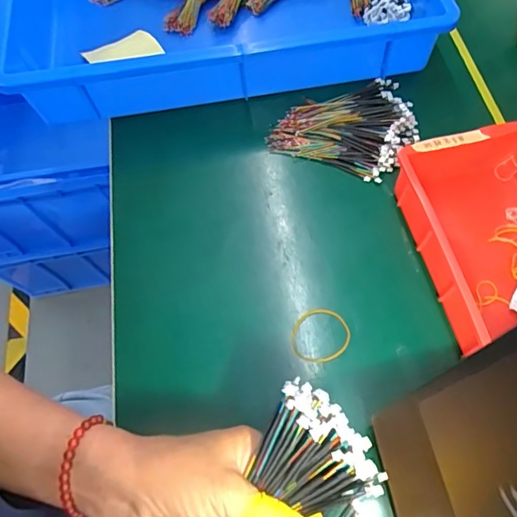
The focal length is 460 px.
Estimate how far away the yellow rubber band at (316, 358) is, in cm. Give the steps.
Edges: (290, 336), (351, 336)
Actual size ≈ 4.9 cm
Size in the image = 351 - 290 = 61 px
Distance from the camera = focal length * actual size / size in the image = 460 * 4.9 / 61 = 37.0 cm
